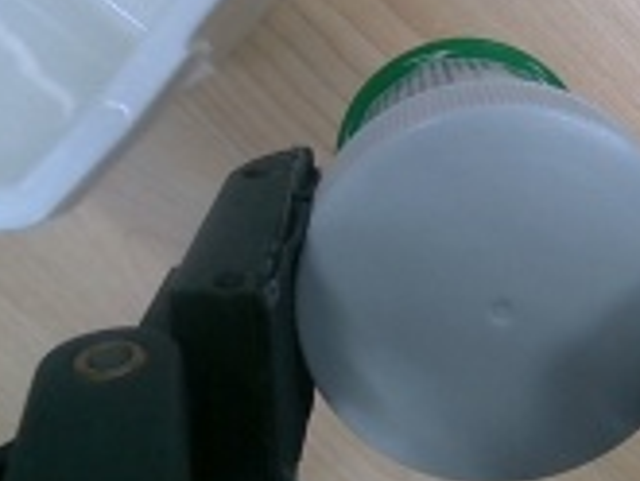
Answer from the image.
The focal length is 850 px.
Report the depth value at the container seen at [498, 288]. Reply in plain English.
The camera sees the container seen at [498, 288] at a depth of 0.083 metres.
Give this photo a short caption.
Gripper beside a grey lid
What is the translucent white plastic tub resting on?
The translucent white plastic tub is on the wooden table.
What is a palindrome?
A palindrome is a word or phrase that reads the same forwards and backwards.
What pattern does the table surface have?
Light wood grain
